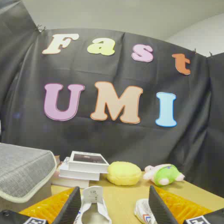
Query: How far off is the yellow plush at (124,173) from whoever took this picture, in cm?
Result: 54.2 centimetres
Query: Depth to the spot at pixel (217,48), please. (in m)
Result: 1.033 metres
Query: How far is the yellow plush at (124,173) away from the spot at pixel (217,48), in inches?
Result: 64.5 inches
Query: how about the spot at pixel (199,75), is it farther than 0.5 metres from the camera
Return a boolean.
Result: true
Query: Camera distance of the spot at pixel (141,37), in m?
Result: 1.213 metres
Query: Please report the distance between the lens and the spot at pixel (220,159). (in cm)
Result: 82.2 centimetres
